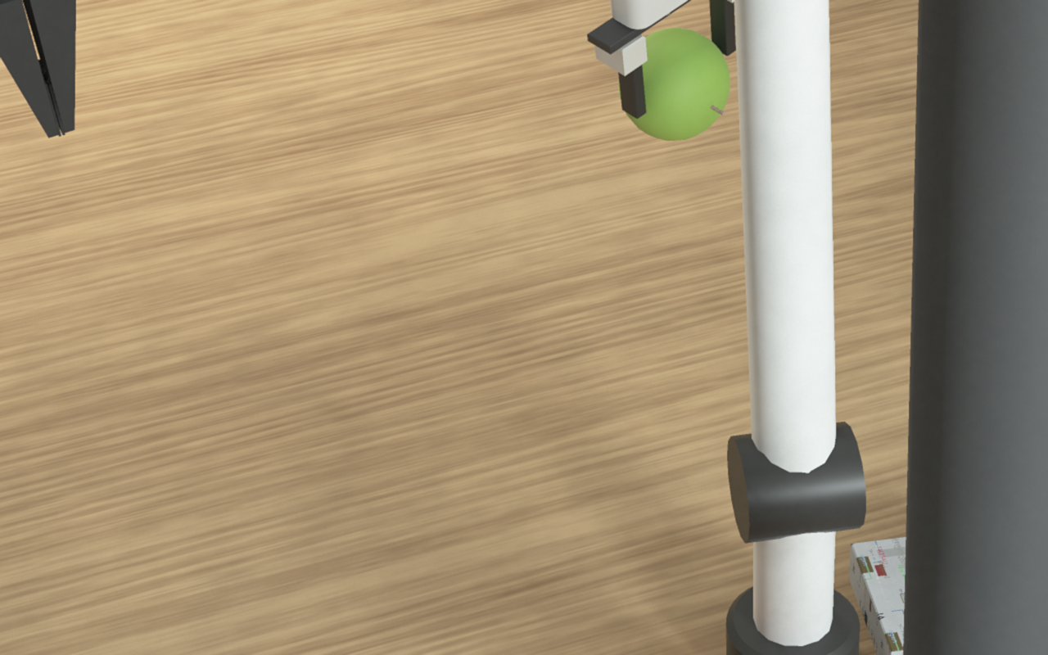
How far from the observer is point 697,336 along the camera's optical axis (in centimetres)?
127.9

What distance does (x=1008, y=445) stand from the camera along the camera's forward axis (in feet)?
1.98

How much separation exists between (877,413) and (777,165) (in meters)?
0.39

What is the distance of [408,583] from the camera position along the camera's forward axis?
3.596 ft

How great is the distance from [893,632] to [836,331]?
0.32 metres

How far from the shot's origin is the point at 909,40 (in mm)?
1616

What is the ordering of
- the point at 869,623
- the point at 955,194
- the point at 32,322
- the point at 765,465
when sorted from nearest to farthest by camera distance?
the point at 955,194 → the point at 765,465 → the point at 869,623 → the point at 32,322

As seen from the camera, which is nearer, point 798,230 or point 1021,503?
point 1021,503

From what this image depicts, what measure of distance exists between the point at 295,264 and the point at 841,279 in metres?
0.40

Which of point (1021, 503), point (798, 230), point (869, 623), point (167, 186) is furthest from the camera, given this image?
point (167, 186)

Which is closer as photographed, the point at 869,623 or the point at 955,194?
the point at 955,194

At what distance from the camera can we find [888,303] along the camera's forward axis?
129.5cm

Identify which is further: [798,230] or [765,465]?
[765,465]

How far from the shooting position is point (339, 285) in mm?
1363

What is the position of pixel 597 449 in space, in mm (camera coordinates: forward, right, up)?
(1186, 47, -78)

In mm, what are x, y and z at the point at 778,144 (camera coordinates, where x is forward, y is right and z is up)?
(844, 116, 83)

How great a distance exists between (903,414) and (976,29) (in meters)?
0.69

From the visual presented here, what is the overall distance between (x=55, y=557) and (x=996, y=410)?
0.71 metres

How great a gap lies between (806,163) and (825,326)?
0.09 meters

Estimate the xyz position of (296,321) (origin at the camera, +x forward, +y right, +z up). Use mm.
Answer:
(1329, -163, 4)

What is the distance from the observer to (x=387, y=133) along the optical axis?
60.86 inches

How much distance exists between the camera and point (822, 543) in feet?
3.11

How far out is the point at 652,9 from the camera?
1.08 m
